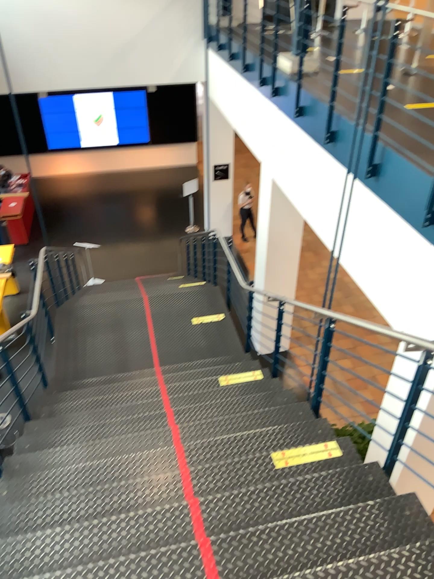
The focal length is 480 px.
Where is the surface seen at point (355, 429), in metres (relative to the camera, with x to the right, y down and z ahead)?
(0.83, 0.88, 2.87)

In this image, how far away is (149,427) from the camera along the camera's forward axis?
3500 mm

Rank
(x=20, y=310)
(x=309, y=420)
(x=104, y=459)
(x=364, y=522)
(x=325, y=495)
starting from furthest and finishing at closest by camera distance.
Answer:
(x=20, y=310) → (x=309, y=420) → (x=104, y=459) → (x=325, y=495) → (x=364, y=522)

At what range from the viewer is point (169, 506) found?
7.95 ft

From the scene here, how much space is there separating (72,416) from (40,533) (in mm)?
1572

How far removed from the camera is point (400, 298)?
394 centimetres

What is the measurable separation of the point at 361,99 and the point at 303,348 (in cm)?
219

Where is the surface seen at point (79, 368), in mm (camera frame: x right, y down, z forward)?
(-1419, 884, 4961)

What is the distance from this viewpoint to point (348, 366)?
2.98 meters

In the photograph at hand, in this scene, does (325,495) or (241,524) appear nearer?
(241,524)

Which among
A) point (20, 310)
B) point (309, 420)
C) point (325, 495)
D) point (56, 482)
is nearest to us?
point (325, 495)

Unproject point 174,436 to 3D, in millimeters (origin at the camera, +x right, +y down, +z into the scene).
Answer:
(-219, 797, 2492)

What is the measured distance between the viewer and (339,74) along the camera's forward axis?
14.4 ft

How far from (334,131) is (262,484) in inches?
136

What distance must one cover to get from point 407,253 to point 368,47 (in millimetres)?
1858

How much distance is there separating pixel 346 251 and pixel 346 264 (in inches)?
5.4

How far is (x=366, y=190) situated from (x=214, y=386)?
7.13ft

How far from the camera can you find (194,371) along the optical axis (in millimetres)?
4879

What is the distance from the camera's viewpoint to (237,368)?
15.7ft

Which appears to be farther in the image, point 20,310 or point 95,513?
point 20,310

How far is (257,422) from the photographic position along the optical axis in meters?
3.37

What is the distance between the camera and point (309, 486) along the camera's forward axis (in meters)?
2.46
